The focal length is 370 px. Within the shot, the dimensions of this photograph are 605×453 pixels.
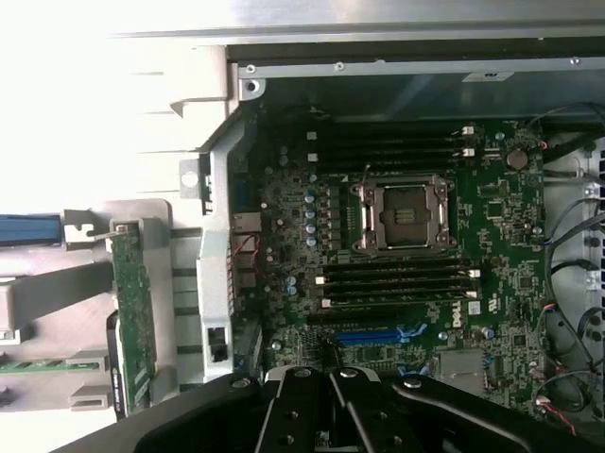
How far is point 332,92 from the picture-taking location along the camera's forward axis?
0.869 feet

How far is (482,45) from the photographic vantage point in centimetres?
21.1

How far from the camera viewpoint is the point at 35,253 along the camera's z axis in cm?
36.5

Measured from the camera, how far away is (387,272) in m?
0.361

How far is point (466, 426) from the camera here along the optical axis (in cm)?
8.6

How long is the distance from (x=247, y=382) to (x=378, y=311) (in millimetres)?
278

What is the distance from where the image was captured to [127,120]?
372 millimetres

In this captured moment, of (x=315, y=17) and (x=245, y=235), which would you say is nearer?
(x=245, y=235)

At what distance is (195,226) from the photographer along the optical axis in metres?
0.376

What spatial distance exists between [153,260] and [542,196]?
1.291ft

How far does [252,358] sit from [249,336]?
0.085 ft

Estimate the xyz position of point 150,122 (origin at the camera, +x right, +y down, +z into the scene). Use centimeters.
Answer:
(-15.2, -11.0, 37.2)

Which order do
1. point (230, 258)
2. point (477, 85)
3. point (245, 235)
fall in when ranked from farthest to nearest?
point (245, 235) → point (477, 85) → point (230, 258)

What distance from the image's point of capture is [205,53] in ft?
0.670

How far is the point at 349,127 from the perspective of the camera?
0.356 m

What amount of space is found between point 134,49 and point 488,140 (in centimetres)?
36.2

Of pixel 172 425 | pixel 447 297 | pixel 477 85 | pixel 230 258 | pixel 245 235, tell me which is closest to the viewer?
pixel 172 425

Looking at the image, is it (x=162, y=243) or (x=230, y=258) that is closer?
(x=230, y=258)

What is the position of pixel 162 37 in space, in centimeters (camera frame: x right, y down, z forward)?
(-13.9, -19.4, 36.8)

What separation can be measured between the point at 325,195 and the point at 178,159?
153 mm

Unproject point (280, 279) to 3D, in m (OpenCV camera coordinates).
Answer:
(-0.021, 0.047, 0.360)

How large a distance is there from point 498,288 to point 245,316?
0.820 feet
